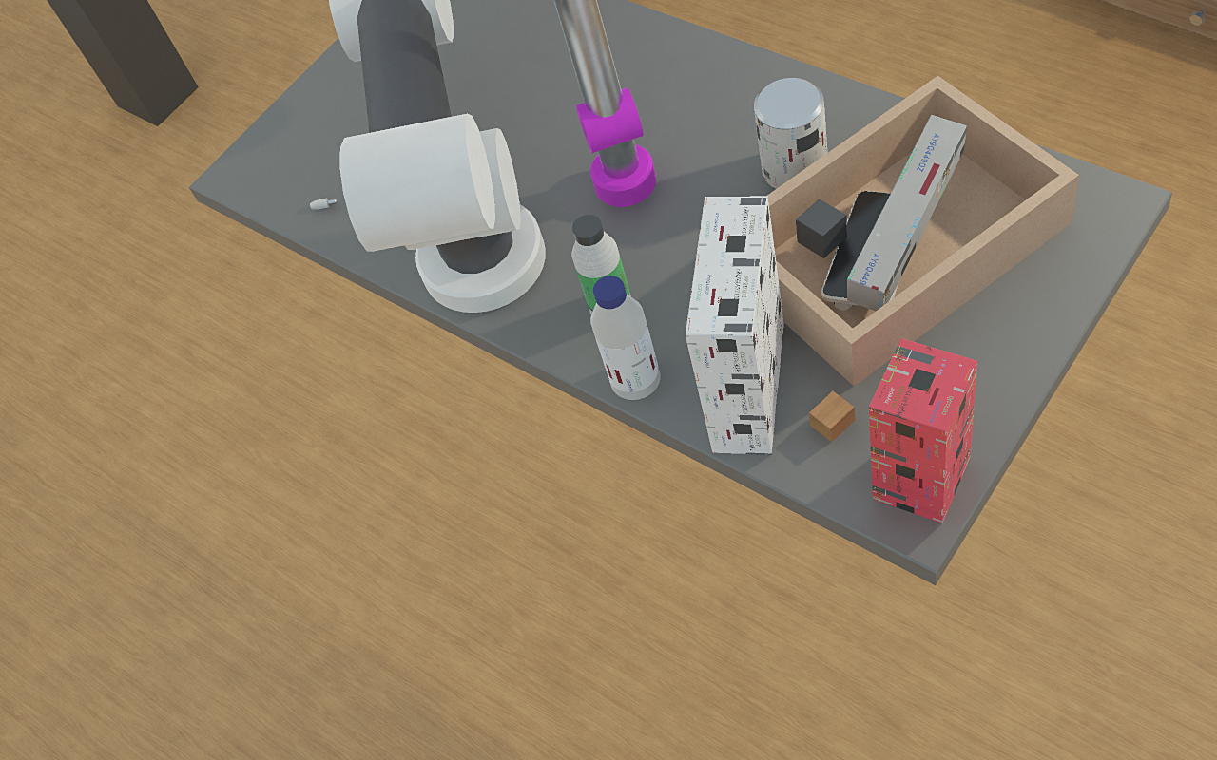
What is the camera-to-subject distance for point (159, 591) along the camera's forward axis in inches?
97.59

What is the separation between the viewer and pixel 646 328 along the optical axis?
1.347 metres

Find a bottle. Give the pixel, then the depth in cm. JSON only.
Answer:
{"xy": [594, 256], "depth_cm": 139.0}

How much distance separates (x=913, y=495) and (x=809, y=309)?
0.703 feet

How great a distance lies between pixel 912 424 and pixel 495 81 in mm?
794

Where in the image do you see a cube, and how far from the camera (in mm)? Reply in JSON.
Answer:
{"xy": [821, 228], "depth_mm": 1409}

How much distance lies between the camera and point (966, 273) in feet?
4.484

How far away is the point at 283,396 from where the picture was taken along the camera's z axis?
105.16 inches

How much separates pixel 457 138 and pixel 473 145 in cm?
3.5

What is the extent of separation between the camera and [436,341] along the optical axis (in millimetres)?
2678

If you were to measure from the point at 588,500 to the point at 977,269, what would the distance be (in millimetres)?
1168

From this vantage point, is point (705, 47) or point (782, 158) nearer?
point (782, 158)

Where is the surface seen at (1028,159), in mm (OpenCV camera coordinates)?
(431, -227, 1412)

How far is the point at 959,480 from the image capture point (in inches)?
50.94

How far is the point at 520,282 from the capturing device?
4.915 feet

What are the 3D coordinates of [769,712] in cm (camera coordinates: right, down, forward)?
(25.2, 52.0, 215.6)

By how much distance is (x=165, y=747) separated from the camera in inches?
90.88

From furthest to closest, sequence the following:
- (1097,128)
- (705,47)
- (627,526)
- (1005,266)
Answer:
1. (1097,128)
2. (627,526)
3. (705,47)
4. (1005,266)

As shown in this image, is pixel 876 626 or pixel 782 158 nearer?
pixel 782 158
